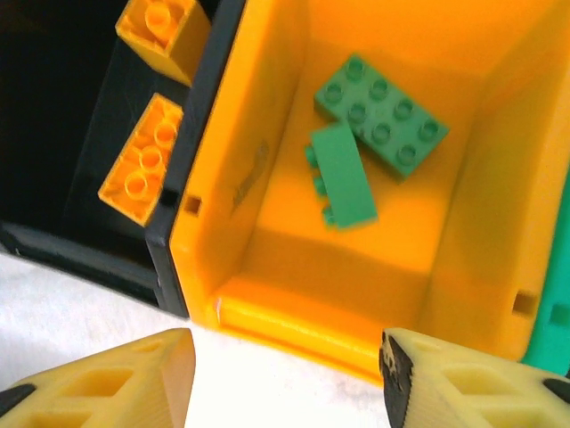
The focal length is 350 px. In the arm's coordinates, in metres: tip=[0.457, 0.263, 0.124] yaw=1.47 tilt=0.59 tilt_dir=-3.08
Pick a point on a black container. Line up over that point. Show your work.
Black container: at (80, 242)
Going straight down, the gripper lands at: (301, 311)
Offset right in the image ~ -0.113 m
Offset up in the image ~ 0.033 m
Image right, in the arm's axes = (cos(yaw), sin(yaw)) = (cos(1.47), sin(1.47)) = (0.101, 0.995)
Image up, in the arm's axes = (-sin(yaw), cos(yaw)) = (-0.995, 0.101)
Move = offset right * image right + offset up * image up = -0.113 * (0.101, 0.995) + 0.033 * (-0.995, 0.101) = (-0.044, -0.109) m
Goal = tip + move = (0.457, 0.263) + (-0.044, -0.109) = (0.413, 0.154) m
Distance to move = sqrt((-0.044)**2 + (-0.109)**2) = 0.118 m
Lined up before moving (within 0.02 m)? 0.118 >= 0.02, so no
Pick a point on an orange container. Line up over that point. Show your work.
Orange container: at (267, 160)
Going straight down, the gripper lands at: (301, 311)
Offset right in the image ~ -0.018 m
Offset up in the image ~ 0.075 m
Image right, in the arm's axes = (cos(yaw), sin(yaw)) = (cos(1.47), sin(1.47)) = (0.101, 0.995)
Image up, in the arm's axes = (-sin(yaw), cos(yaw)) = (-0.995, 0.101)
Move = offset right * image right + offset up * image up = -0.018 * (0.101, 0.995) + 0.075 * (-0.995, 0.101) = (-0.076, -0.010) m
Goal = tip + move = (0.457, 0.263) + (-0.076, -0.010) = (0.381, 0.253) m
Distance to move = sqrt((-0.076)**2 + (-0.010)**2) = 0.077 m
Lined up before moving (within 0.02 m)? 0.077 >= 0.02, so no
